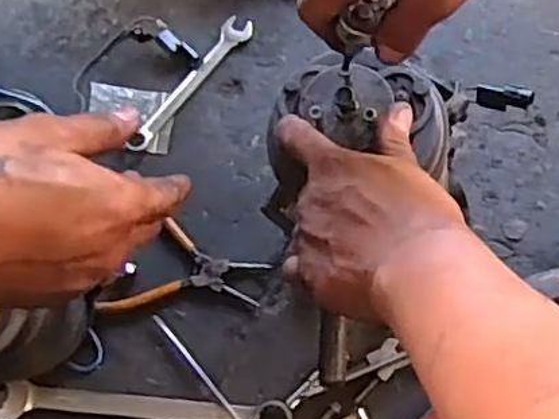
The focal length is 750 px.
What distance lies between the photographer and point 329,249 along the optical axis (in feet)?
1.315

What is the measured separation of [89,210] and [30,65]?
475 mm

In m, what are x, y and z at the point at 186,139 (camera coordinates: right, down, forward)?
(-0.086, -0.066, 0.712)

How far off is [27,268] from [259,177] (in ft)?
1.271

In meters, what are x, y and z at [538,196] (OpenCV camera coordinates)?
(0.238, -0.012, 0.673)

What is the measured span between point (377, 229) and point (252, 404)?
30.9cm

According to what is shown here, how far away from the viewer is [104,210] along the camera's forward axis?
33.3 cm

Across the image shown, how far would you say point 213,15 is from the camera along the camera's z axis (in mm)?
765

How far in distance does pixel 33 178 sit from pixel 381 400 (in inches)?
15.54

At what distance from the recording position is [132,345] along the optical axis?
0.666 meters

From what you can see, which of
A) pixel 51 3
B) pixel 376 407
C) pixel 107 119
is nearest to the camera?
pixel 107 119

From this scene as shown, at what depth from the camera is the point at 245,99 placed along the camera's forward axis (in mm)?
728

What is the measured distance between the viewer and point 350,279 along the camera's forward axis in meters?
0.385

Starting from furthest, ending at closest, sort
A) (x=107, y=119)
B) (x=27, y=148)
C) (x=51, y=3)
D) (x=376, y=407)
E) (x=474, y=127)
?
(x=51, y=3) → (x=474, y=127) → (x=376, y=407) → (x=107, y=119) → (x=27, y=148)

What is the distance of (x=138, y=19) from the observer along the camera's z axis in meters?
0.738

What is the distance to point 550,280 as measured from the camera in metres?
0.617

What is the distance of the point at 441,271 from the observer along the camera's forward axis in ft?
1.045

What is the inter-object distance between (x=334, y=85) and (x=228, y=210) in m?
0.245

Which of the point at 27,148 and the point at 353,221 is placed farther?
the point at 353,221

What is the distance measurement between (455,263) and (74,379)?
43.8 centimetres

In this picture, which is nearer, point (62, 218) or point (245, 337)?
point (62, 218)

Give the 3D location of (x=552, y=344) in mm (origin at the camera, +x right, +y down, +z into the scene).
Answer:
(92, 45, 248)

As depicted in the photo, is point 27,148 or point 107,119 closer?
point 27,148
